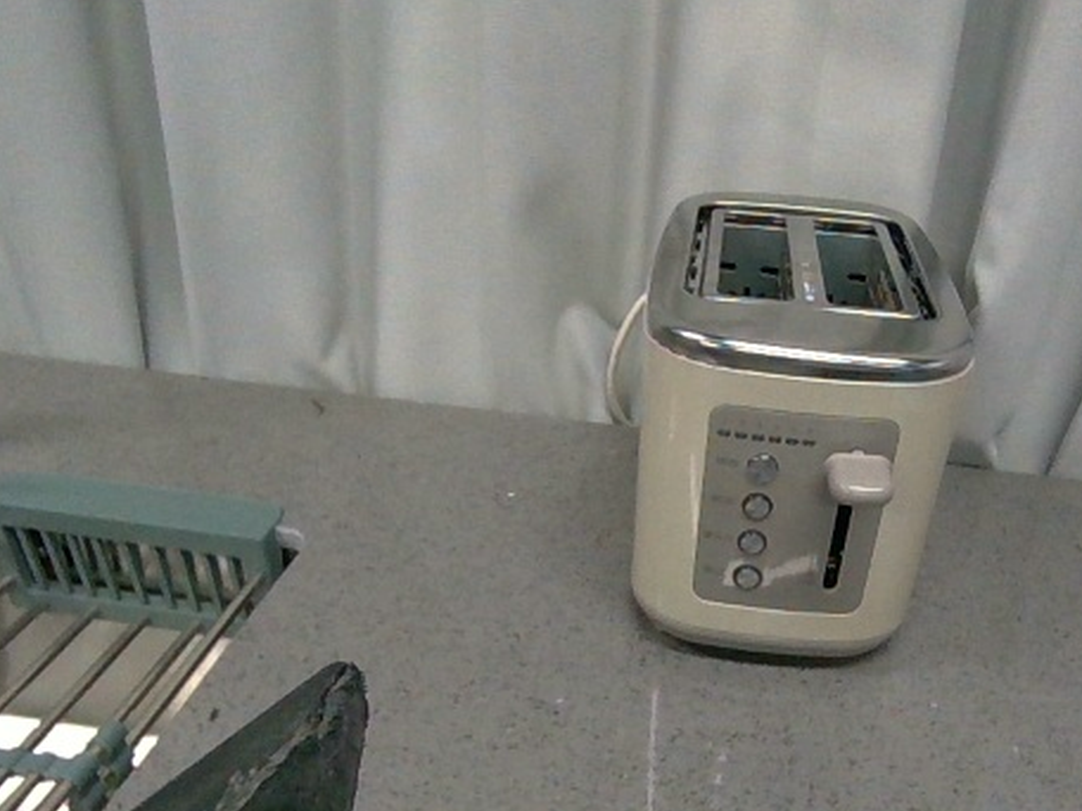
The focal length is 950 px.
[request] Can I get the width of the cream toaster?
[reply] 13.8 centimeters
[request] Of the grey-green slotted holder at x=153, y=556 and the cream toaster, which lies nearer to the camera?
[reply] The cream toaster
